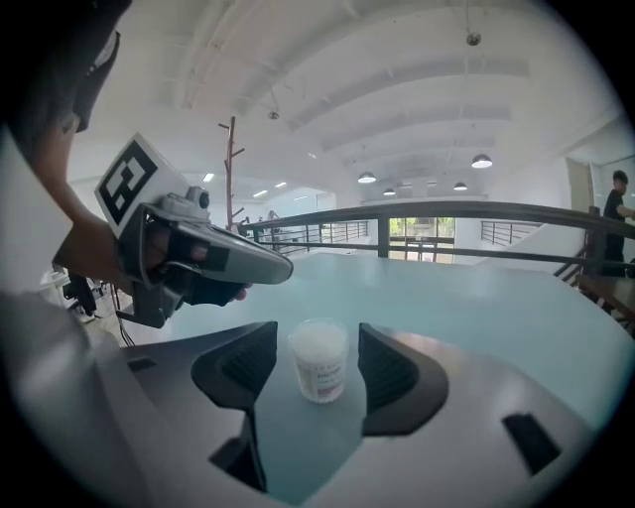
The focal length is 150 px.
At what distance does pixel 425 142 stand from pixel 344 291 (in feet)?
17.05

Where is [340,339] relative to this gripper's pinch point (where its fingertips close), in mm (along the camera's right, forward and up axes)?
(28, 19, -29)

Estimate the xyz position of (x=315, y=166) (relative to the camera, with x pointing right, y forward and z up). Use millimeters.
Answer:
(-93, 4388, 2690)

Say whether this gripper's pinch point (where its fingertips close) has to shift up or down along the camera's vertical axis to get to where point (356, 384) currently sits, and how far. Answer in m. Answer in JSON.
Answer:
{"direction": "down", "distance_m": 0.107}

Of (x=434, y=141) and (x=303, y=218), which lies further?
(x=434, y=141)

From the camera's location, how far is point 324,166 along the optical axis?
4.59 metres

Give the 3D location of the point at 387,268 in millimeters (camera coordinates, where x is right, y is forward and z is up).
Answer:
(279, 570, -70)

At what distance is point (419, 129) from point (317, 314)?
491.3cm

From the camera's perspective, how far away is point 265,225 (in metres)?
1.52

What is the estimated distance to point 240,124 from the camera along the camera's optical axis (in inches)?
100.89

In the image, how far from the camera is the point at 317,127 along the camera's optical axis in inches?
129.04

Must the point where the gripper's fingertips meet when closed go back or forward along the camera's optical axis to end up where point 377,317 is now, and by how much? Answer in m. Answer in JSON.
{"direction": "forward", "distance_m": 0.172}

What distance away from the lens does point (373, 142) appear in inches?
145.40

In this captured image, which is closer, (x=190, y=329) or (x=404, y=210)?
(x=190, y=329)

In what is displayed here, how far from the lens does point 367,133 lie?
3.39 meters

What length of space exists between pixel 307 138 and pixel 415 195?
4.49 metres

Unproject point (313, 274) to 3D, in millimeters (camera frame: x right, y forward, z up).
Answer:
(-19, 575, -90)

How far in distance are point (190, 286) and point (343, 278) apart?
0.45 meters

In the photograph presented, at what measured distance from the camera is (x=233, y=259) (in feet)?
0.33

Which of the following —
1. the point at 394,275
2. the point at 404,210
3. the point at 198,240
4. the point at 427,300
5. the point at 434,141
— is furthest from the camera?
the point at 434,141

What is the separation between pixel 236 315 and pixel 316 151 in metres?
5.01

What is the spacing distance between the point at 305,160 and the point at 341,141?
4.021 feet

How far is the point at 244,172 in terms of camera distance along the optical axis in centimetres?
328.0

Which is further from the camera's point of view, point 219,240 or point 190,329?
point 190,329

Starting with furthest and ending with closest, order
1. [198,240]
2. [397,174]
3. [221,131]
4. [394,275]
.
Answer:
1. [397,174]
2. [221,131]
3. [394,275]
4. [198,240]

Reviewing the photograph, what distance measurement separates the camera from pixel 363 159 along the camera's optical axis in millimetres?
4515

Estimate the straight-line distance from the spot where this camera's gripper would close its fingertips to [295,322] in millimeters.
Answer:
207
